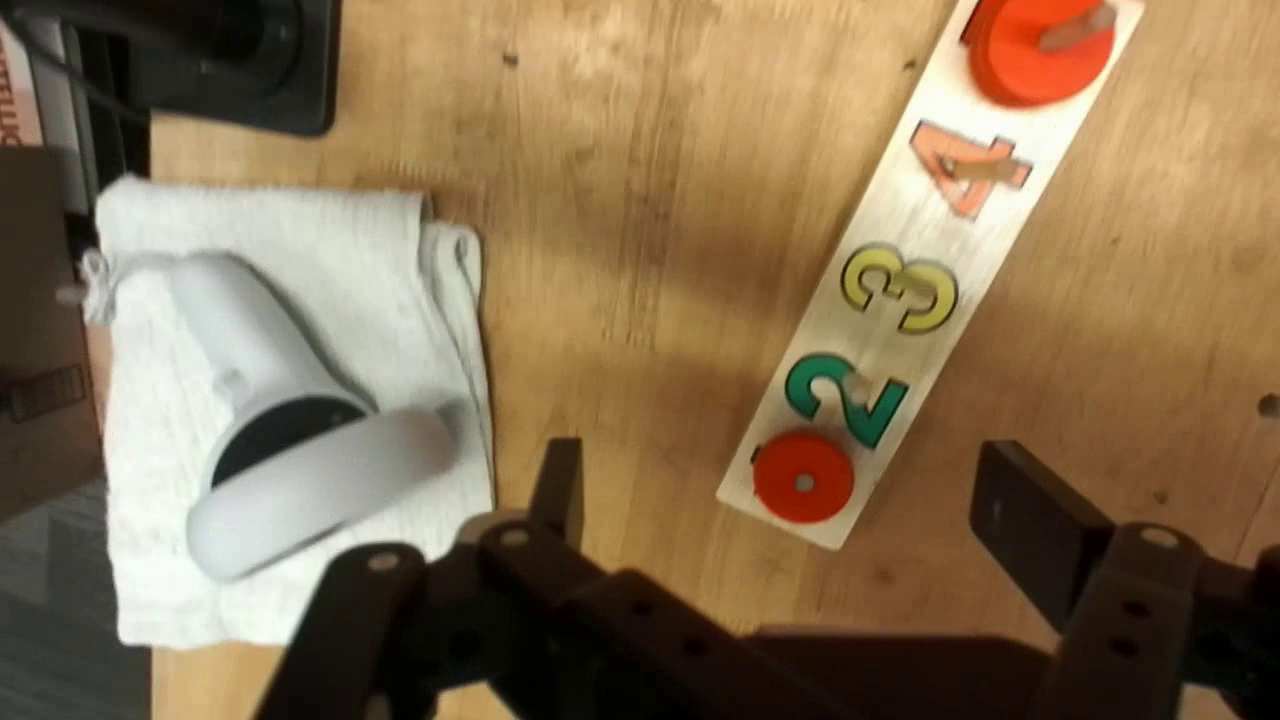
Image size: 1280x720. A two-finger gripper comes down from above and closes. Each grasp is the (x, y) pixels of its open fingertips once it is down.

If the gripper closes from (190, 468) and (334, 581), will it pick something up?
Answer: Yes

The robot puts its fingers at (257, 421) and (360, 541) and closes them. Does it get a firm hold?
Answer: Yes

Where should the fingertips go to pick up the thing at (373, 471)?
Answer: [[282, 410], [355, 548]]

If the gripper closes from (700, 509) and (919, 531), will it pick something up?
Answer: No

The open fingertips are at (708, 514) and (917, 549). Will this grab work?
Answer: No

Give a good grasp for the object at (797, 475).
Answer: [[803, 541], [832, 404]]

